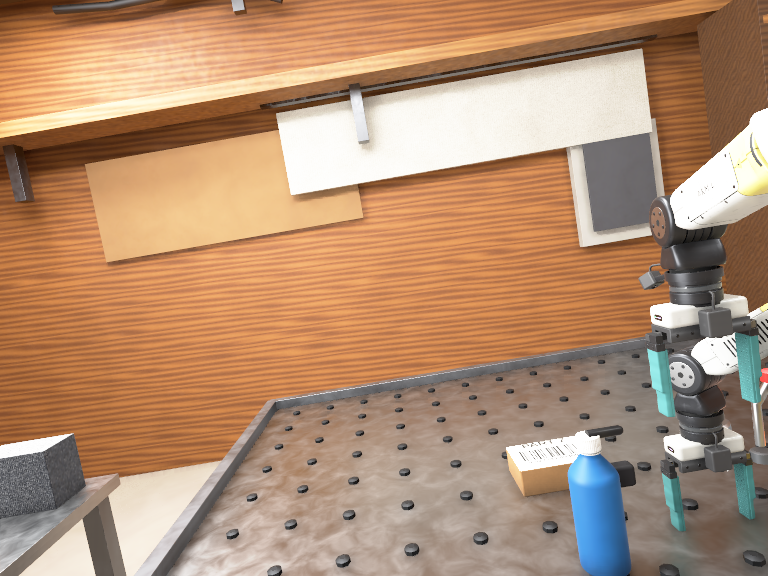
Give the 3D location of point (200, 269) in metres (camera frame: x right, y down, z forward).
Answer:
(-1.417, -0.143, 3.682)

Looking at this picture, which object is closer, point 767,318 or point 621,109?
point 767,318

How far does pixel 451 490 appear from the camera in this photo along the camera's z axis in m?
1.08

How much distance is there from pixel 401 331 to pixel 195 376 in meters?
1.66

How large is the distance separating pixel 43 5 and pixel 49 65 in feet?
1.41

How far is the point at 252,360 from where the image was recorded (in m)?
3.74

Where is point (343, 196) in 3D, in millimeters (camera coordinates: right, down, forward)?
(-306, -692, 3606)

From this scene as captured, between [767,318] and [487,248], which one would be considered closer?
[767,318]

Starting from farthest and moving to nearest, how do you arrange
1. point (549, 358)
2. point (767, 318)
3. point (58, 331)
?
point (58, 331)
point (549, 358)
point (767, 318)

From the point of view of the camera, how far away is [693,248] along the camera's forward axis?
64.2cm

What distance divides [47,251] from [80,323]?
0.60 meters

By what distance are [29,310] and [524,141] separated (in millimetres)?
3997

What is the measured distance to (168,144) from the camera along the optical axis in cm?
360.4

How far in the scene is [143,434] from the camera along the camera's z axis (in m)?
3.79

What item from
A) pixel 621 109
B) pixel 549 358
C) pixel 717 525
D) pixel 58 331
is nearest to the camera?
pixel 717 525

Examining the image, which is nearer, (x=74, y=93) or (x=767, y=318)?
(x=767, y=318)

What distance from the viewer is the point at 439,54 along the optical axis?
3.18m

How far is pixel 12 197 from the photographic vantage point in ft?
11.93

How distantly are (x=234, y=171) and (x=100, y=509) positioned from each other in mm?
2607

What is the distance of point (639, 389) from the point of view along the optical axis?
1.48m

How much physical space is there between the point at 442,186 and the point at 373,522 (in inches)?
116.19

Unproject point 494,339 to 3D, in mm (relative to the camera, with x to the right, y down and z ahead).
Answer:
(864, 403, 3726)

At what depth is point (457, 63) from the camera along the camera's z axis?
3311 millimetres
